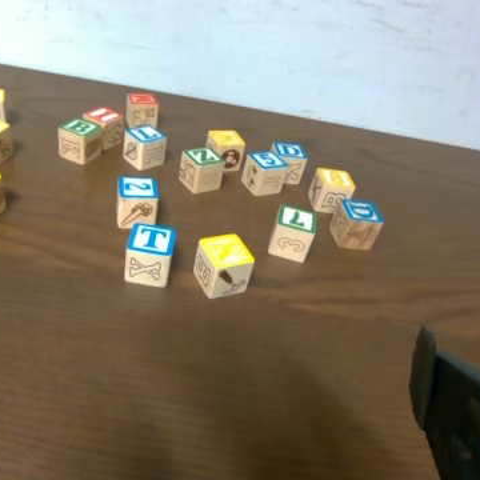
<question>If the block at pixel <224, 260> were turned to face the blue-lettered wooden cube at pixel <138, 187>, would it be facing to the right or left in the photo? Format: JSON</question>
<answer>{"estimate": "left"}</answer>
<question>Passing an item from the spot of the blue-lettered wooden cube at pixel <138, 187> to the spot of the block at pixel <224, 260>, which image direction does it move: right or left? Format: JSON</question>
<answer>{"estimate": "right"}</answer>
